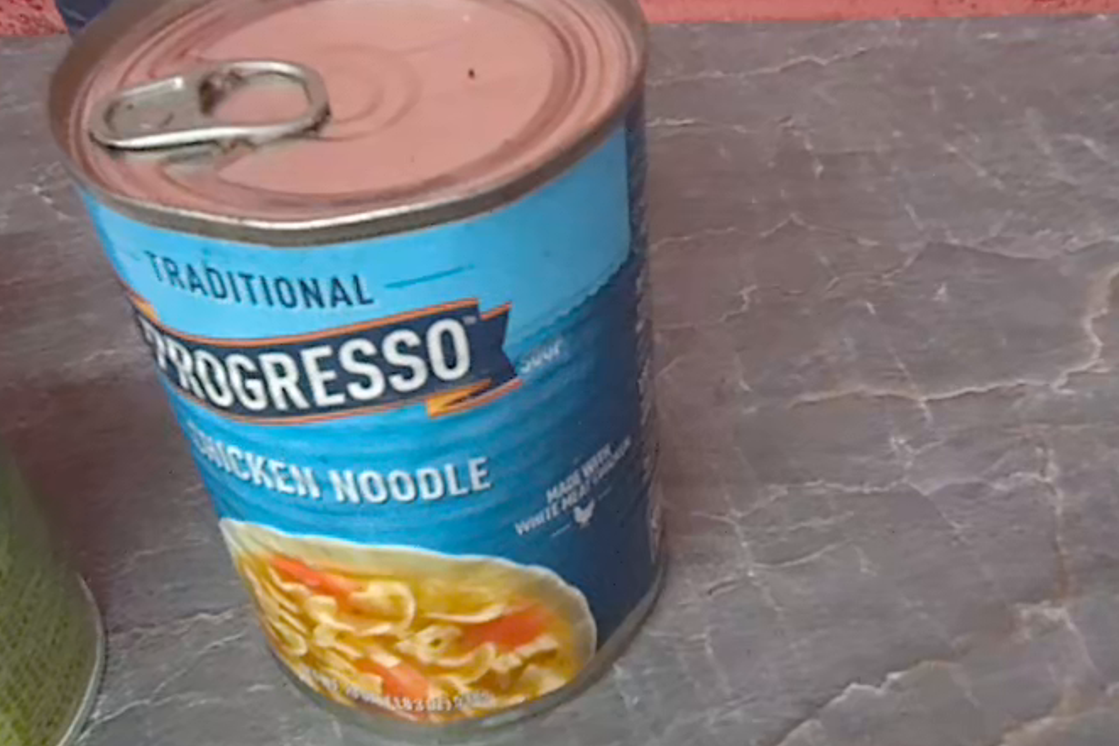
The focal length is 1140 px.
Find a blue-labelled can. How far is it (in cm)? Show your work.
Pixel: (354, 112)
Edge pixels: (175, 415), (641, 220)
Apparent size = sqrt((641 - 175)^2 + (415 - 220)^2) = 505 px
Actual size: about 7.5 cm
Depth = focal length * actual size / apparent size = 1140 * 7.5 / 505 = 16.9 cm
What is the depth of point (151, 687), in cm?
22.6
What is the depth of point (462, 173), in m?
0.15
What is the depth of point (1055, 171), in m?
0.35
